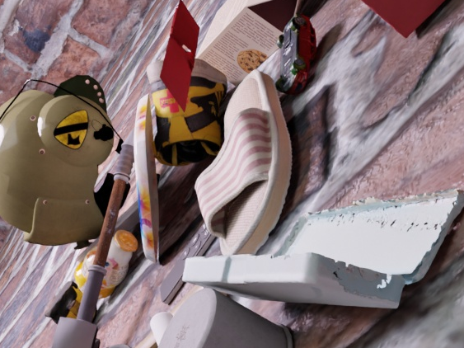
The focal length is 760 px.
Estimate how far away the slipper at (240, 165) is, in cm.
76.3
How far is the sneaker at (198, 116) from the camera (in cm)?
99.9
